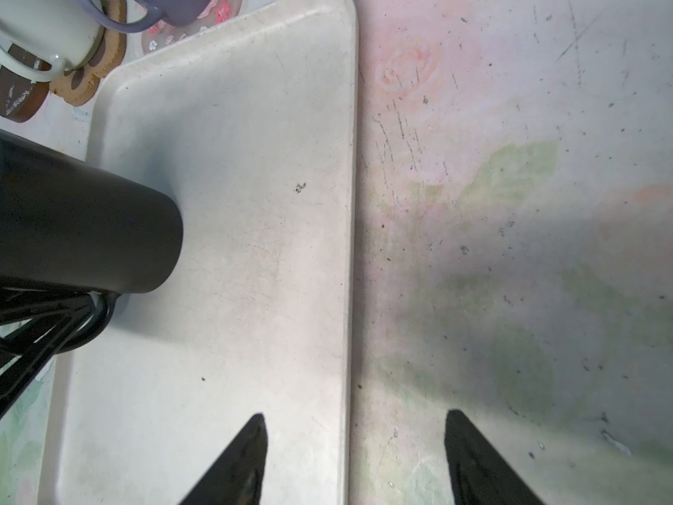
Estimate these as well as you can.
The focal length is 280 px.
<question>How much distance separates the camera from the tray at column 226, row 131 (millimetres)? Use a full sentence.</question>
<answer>From where the picture was taken, the tray at column 226, row 131 is about 231 millimetres away.</answer>
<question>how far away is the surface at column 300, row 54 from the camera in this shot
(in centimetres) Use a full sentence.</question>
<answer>The surface at column 300, row 54 appears at a camera distance of 21.3 centimetres.</answer>
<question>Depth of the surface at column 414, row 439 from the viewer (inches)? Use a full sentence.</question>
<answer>The surface at column 414, row 439 sits 5.7 inches from the camera.</answer>
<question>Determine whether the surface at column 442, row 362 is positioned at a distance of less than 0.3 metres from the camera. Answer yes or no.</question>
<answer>Yes</answer>
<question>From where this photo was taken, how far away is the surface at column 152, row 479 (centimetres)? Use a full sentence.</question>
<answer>From the viewpoint of this photo, the surface at column 152, row 479 is 20.9 centimetres away.</answer>
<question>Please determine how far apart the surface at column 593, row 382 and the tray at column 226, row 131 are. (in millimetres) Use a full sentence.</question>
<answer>In the real scene, the surface at column 593, row 382 and the tray at column 226, row 131 are separated by 269 millimetres, point to point.</answer>
